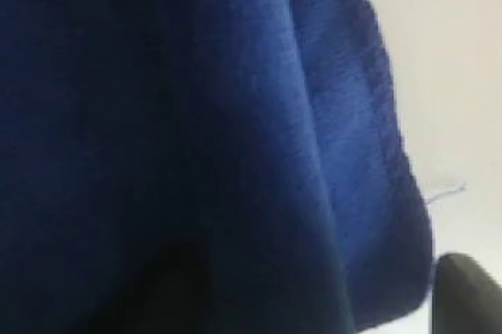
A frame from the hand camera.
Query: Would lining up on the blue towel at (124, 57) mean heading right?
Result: Nope
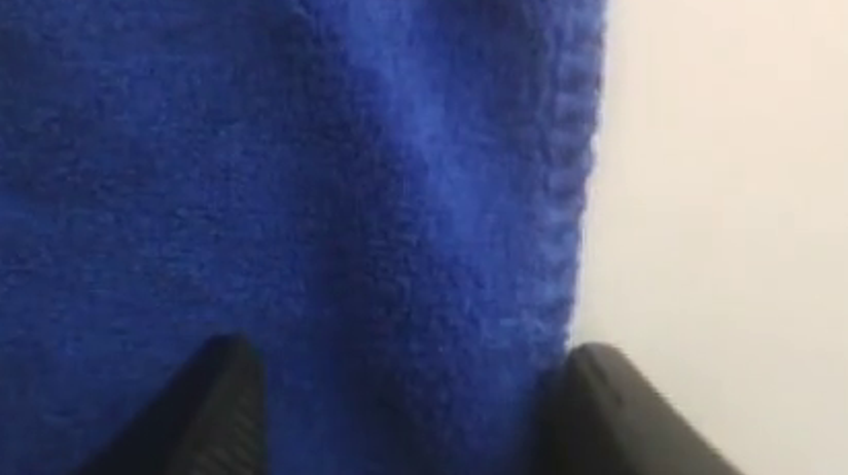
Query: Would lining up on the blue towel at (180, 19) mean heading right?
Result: Nope
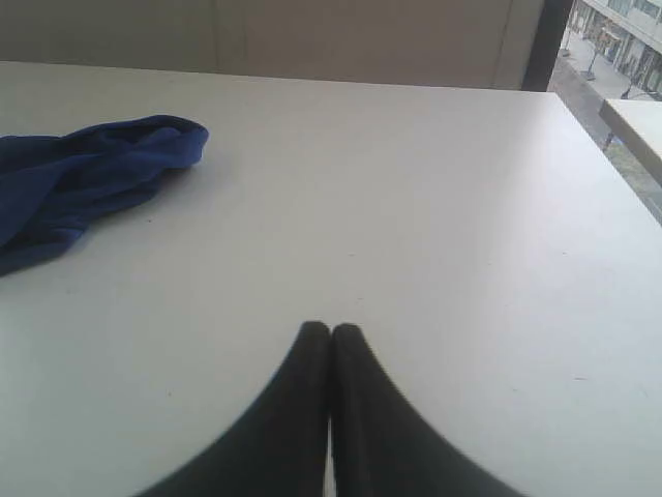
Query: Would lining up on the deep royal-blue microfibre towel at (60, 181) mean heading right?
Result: Nope
